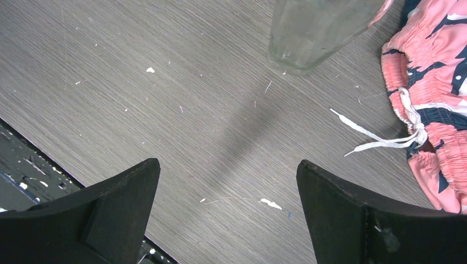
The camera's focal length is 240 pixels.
- the scuffed black strip at (31, 170) side-to-side offset: 28.7 cm to the left
- the scuffed black strip at (31, 170) depth (from camera): 34.4 cm
